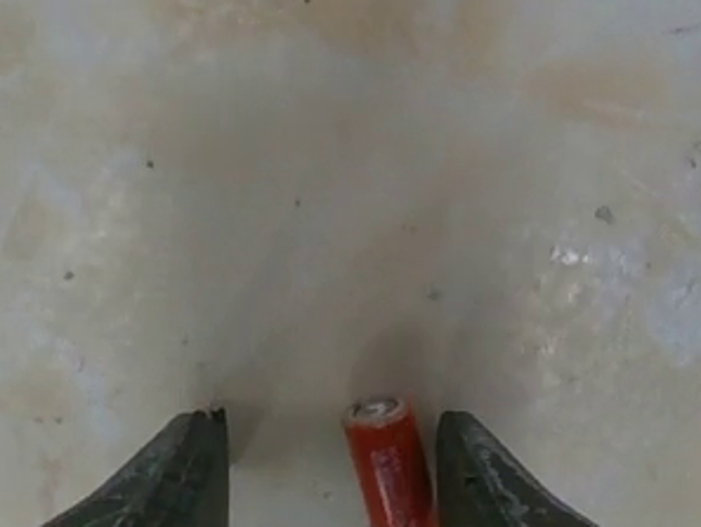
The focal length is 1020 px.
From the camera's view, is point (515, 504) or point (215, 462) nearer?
point (515, 504)

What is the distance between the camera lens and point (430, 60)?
5.38 inches

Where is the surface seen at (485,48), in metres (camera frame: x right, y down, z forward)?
(0.018, -0.028, 0.136)

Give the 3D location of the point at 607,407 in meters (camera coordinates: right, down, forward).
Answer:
(0.038, 0.021, 0.150)

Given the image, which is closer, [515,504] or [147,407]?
[515,504]

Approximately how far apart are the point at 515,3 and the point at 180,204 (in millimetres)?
53

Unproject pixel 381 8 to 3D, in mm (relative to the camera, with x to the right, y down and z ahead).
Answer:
(4, -33, 135)

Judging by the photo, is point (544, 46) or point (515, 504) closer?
point (515, 504)

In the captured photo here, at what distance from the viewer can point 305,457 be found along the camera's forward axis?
15.2 centimetres

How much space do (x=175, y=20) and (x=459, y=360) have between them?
0.202 feet

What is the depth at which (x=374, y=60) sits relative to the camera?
0.137 metres

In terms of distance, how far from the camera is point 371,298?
0.478ft

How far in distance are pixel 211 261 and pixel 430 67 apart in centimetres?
4.0

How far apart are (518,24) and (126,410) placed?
0.078 metres

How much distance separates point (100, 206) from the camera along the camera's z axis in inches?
5.59

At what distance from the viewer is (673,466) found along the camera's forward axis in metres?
0.153

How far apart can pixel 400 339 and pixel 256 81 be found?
42 millimetres

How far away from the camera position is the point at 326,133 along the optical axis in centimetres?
13.9

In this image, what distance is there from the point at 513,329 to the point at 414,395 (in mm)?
17

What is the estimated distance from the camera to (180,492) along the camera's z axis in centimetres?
10.9

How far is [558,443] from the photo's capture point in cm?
15.2
